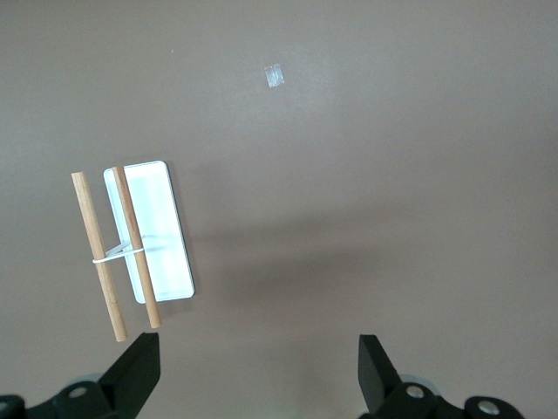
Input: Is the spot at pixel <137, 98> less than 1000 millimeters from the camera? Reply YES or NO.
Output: YES
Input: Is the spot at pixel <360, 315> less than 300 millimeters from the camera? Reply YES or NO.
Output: NO
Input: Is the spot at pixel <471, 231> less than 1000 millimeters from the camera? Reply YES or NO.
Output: YES
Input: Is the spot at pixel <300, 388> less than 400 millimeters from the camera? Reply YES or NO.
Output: NO
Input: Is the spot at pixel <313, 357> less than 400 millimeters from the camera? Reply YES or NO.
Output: NO
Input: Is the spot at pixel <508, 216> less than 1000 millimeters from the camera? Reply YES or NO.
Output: YES
